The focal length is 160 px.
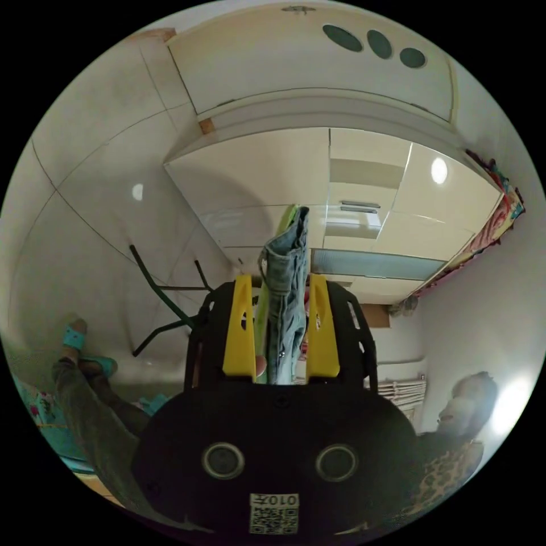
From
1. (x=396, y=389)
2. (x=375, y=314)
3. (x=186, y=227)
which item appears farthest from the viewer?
(x=375, y=314)

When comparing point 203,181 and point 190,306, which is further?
point 190,306

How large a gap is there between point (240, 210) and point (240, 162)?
37.8cm

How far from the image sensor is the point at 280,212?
1024 mm

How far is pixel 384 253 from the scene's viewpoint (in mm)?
1203

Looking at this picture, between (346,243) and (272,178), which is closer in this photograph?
(272,178)

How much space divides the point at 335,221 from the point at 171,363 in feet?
5.210

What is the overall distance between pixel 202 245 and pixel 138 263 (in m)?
0.687

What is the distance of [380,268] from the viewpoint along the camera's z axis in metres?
1.415

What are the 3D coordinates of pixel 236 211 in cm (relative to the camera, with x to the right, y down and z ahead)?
(-28.2, -47.7, 108.0)

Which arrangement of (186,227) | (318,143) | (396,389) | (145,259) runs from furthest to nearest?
(396,389)
(186,227)
(145,259)
(318,143)

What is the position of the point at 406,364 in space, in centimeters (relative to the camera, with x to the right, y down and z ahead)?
(228.7, 151.6, 195.8)

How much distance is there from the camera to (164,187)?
806 millimetres

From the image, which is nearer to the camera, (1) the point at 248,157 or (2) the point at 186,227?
(1) the point at 248,157

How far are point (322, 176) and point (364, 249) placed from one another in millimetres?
764

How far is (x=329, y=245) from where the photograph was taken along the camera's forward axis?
1267 mm

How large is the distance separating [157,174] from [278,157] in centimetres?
77.5

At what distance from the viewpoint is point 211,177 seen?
810mm

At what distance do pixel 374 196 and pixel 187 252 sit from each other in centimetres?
135.8

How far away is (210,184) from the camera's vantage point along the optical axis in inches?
34.13

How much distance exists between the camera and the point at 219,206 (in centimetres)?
104.0

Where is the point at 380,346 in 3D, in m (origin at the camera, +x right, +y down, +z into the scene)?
(1.824, 1.194, 2.268)

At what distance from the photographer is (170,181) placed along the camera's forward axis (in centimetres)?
83.8
